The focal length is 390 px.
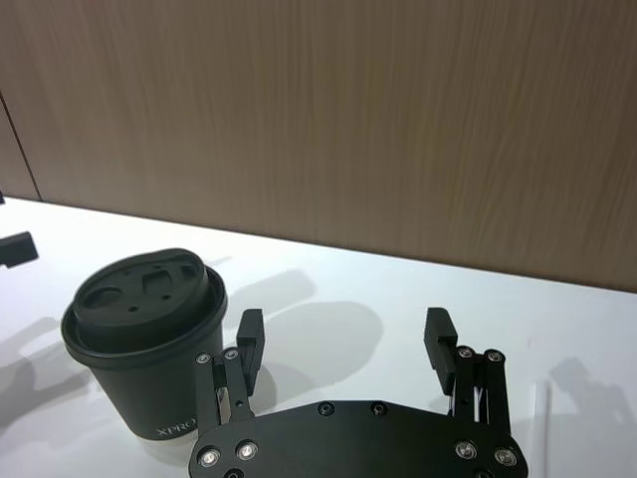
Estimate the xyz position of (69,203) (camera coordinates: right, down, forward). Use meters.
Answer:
(-0.376, -0.053, 0.581)

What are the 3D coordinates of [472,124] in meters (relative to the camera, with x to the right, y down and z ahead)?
(0.138, -0.104, 0.354)

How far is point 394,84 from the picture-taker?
0.360 metres

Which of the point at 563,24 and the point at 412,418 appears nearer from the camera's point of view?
the point at 412,418

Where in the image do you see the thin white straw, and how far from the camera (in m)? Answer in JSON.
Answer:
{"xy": [540, 417], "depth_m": 0.267}

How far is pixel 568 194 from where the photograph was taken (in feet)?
1.166

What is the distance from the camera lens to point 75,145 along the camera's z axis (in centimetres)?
52.3

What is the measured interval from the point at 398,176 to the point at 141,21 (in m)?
0.316

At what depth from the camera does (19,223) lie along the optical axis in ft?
1.734

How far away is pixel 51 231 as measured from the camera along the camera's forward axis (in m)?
0.509

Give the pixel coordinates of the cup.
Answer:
(150, 358)

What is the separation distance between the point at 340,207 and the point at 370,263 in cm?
7.1

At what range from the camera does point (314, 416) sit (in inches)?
4.46

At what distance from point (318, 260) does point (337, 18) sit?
244 millimetres

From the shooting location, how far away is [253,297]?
15.38 inches

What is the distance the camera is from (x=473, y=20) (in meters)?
0.314

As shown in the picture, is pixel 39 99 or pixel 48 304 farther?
pixel 39 99

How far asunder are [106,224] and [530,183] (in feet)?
1.689

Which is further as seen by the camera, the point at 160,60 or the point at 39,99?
the point at 39,99
